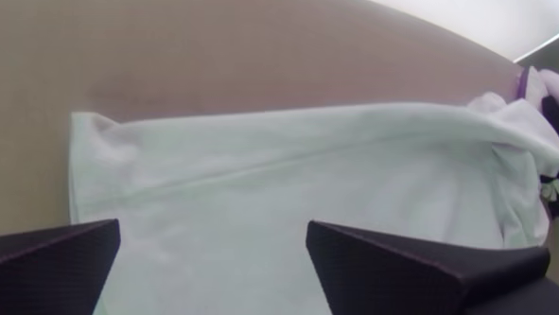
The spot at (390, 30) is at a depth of 36.5 centimeters.
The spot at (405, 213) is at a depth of 29.7 centimeters.
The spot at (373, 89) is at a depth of 31.9 centimeters.
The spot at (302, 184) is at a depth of 25.3 centimeters.
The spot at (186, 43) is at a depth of 23.8 centimeters.
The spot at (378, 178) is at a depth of 29.2 centimeters.
